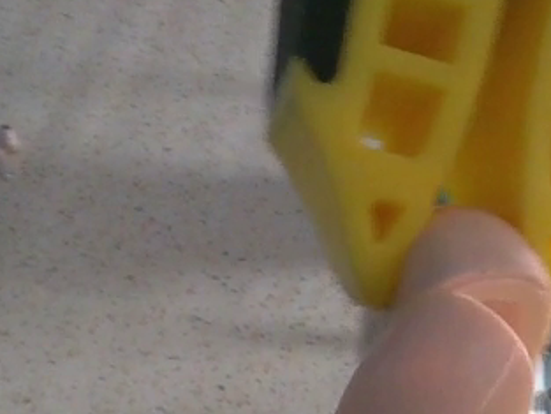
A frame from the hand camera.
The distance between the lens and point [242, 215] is 42.7 centimeters.
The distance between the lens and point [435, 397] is 7.9 centimeters.
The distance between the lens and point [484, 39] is 9.0 centimeters.
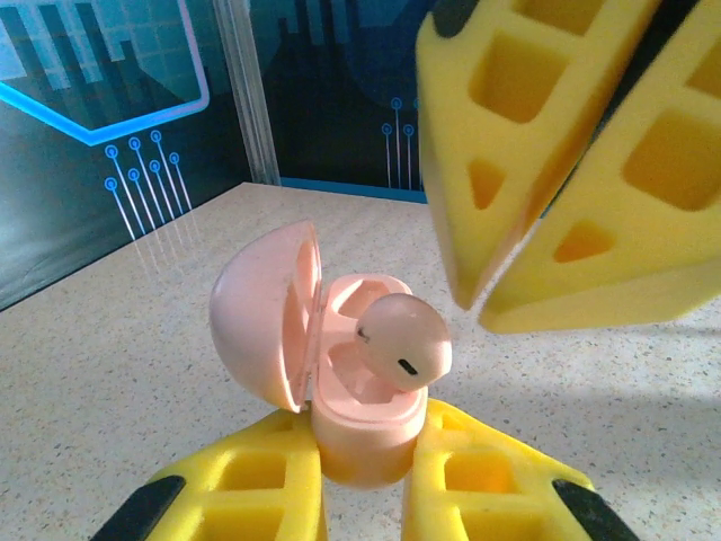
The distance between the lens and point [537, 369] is 35.0 centimeters.
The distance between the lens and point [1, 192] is 48.6 centimeters.
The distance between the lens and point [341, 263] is 52.3 centimeters.
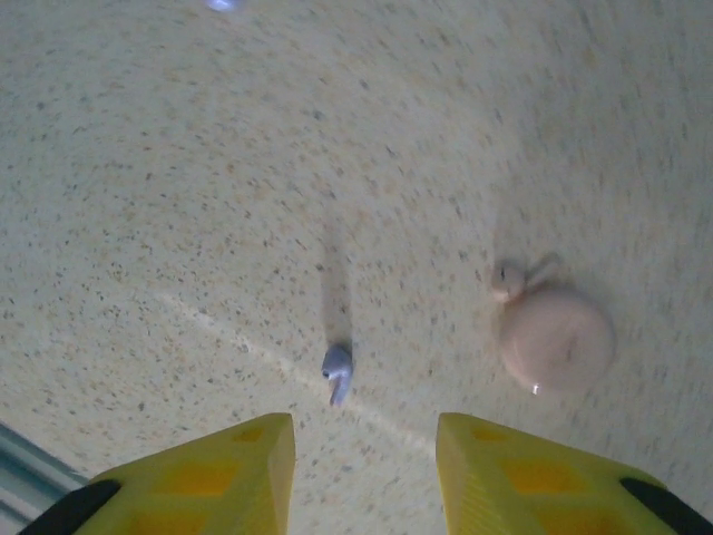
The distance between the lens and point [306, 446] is 23.8 centimeters.
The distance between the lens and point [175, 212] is 23.1 centimeters.
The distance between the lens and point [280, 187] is 21.9 centimeters.
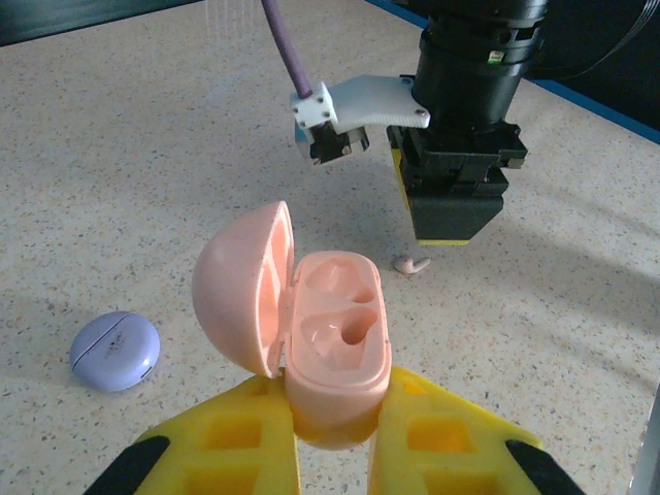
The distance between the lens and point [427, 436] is 6.8 centimeters.
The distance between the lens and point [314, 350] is 7.7 centimeters.
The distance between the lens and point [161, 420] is 23.6 centimeters.
